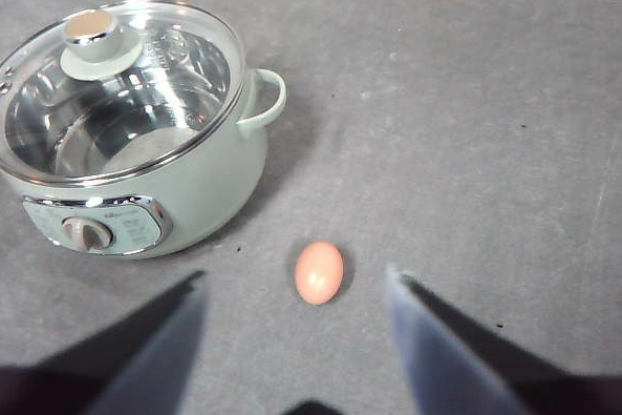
Need to know: does aligning with the knob at pixel (89, 233) require a leftward move of the jaws? Answer yes or no. yes
How far from the tips of my gripper is the pot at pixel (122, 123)? 0.450 meters
L/R offset to the lid from the tips? 0.223 meters left
After going 0.1 meters forward, am I still short of the egg? Answer yes or no. yes
Advance the TCP 0.2 meters along its approach direction: would it remain short of the lid? Answer yes or no. yes
how far ahead along the gripper direction is the knob at pixel (89, 233) 0.232 meters
distance left right from fingers to the egg? 0.013 meters right
